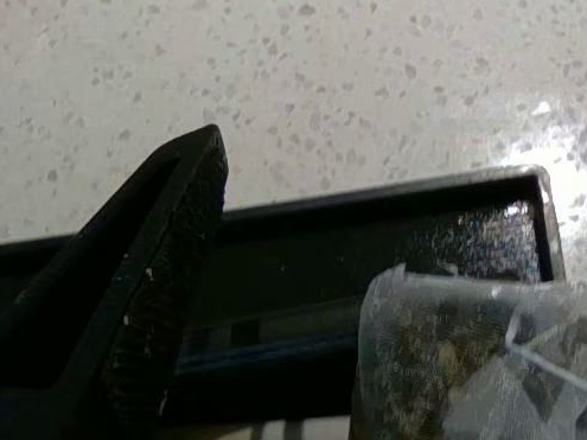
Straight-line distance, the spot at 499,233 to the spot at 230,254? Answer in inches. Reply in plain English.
Approximately 3.1 inches.

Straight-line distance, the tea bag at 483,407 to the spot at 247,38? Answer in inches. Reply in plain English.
Approximately 6.7 inches.

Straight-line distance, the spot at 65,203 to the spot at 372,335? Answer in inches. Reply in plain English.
Approximately 6.4 inches.

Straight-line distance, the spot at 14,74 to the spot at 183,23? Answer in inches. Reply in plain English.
Approximately 2.4 inches.

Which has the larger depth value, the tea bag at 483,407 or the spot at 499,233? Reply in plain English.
The spot at 499,233, by depth.

